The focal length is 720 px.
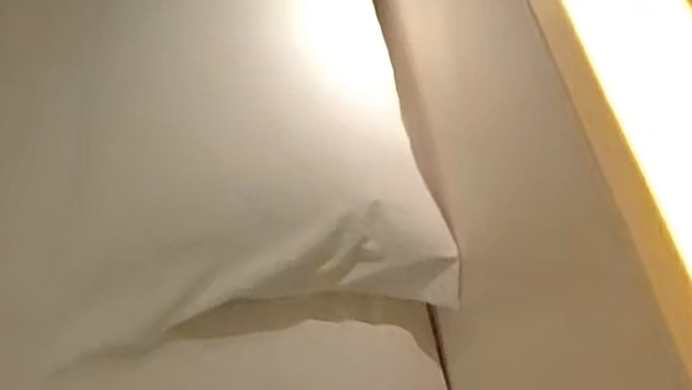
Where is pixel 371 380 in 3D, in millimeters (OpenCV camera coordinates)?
(24, 188, 736)

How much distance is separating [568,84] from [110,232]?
42.1cm

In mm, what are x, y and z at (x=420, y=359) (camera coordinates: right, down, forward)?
(77, 174, 770)

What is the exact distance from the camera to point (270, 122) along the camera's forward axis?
2.553 ft

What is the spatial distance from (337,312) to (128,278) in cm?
25.3

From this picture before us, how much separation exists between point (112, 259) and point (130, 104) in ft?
0.573

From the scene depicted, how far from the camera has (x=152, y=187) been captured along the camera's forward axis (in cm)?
69.2

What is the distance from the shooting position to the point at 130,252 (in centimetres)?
66.4

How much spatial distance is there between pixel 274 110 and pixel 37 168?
0.851 ft

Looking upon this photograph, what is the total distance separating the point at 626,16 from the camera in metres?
0.519

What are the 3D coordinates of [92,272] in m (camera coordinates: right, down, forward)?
(-0.230, 0.070, 0.636)

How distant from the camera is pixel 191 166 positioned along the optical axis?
2.367 feet

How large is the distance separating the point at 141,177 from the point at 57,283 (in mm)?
132

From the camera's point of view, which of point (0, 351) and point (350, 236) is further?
point (350, 236)

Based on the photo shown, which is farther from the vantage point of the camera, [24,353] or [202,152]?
[202,152]

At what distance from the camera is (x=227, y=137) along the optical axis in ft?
2.476

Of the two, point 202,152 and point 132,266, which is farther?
point 202,152

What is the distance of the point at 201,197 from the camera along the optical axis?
2.354 feet

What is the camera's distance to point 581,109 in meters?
0.439

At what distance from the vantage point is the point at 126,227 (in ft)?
2.178

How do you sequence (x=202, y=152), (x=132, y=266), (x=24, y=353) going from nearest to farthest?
(x=24, y=353) → (x=132, y=266) → (x=202, y=152)

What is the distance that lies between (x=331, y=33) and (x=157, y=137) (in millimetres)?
257

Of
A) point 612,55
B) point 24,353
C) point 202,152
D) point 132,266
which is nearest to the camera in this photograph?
point 612,55
